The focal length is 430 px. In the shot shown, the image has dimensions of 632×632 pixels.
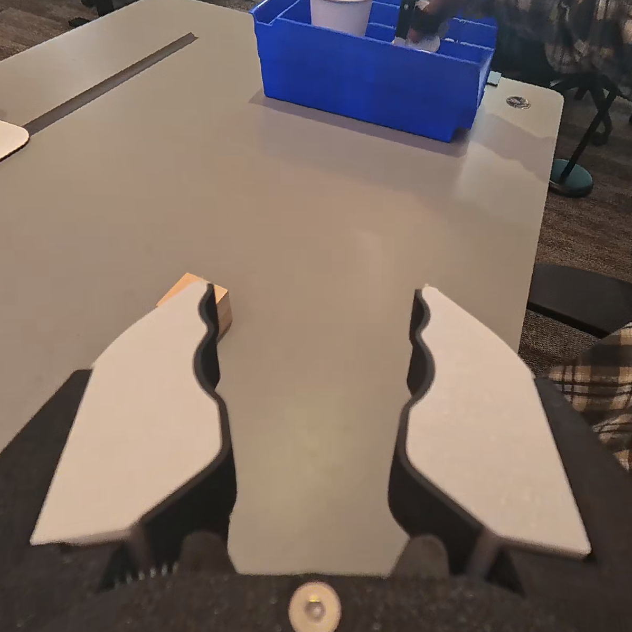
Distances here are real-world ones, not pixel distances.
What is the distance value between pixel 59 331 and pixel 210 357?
30.2 centimetres

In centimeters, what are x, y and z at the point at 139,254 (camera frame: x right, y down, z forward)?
(-16.5, -5.7, 39.8)

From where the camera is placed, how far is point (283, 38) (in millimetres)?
518

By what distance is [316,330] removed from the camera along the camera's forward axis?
1.175 feet

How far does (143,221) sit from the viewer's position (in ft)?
1.395

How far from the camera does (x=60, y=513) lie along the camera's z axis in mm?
63

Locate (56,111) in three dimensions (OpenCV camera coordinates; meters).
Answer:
(-0.326, -0.257, 0.538)

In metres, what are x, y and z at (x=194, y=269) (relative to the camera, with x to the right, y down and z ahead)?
(-0.112, -0.043, 0.392)

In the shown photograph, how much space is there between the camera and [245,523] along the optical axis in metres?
0.264

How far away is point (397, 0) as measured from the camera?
621 mm

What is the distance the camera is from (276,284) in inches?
15.19

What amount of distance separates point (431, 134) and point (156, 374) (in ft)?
1.819

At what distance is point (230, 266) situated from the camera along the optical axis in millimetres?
396

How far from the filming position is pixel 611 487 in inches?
2.66
